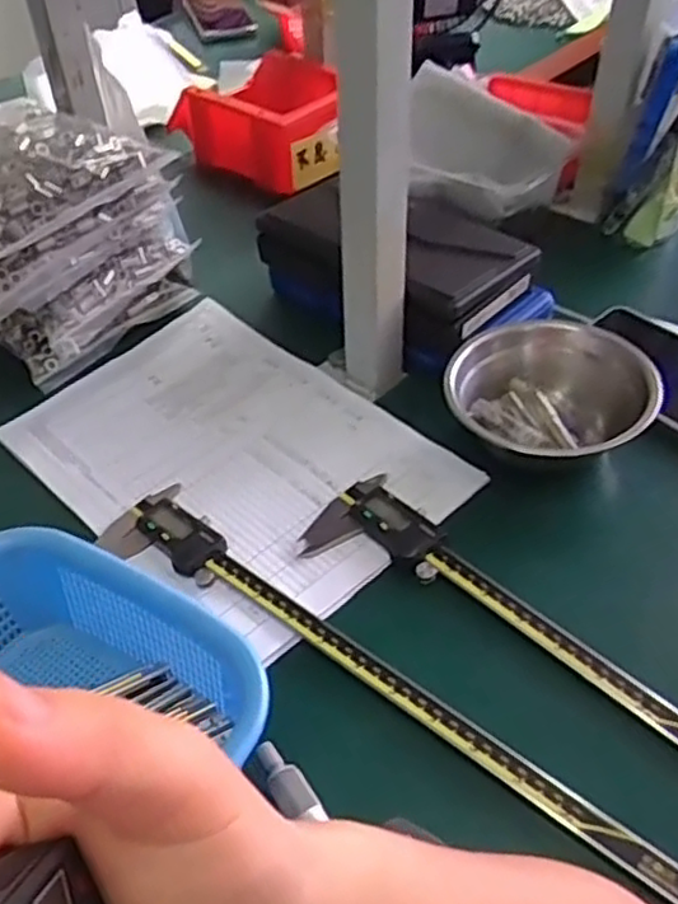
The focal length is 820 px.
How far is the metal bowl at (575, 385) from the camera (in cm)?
53.9
